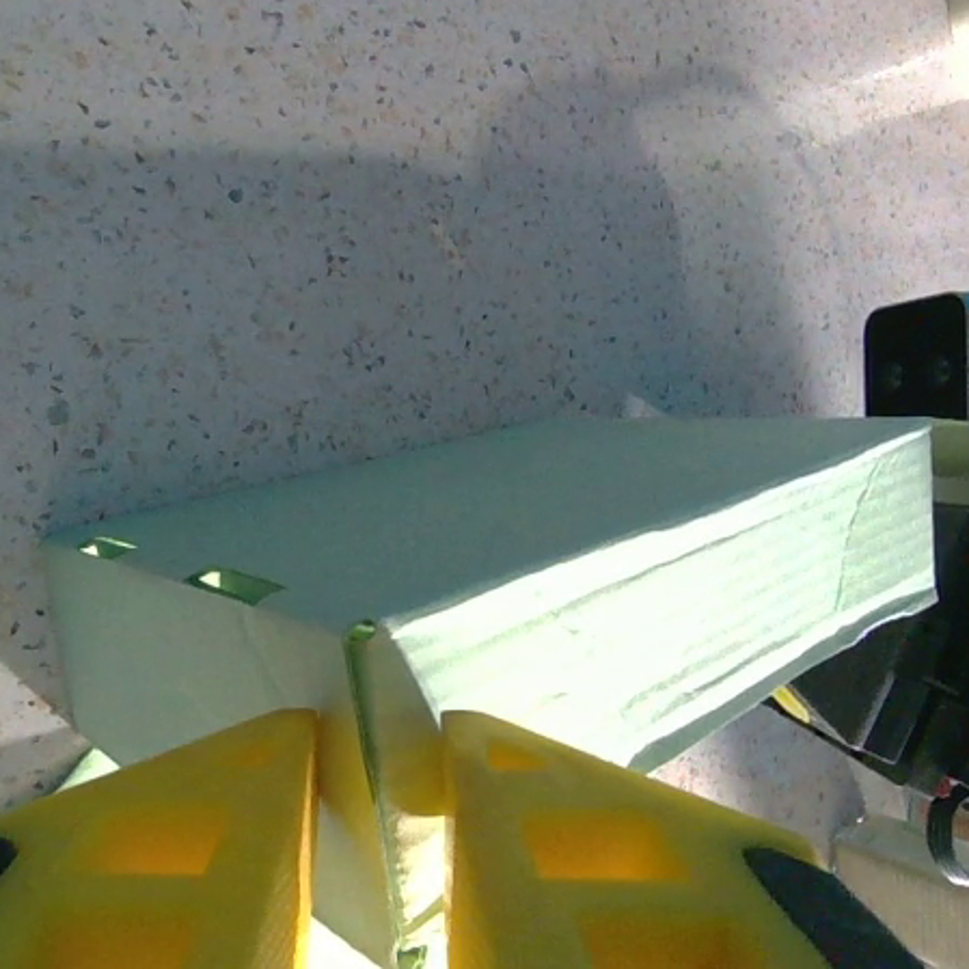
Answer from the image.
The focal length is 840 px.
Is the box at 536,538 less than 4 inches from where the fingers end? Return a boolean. true
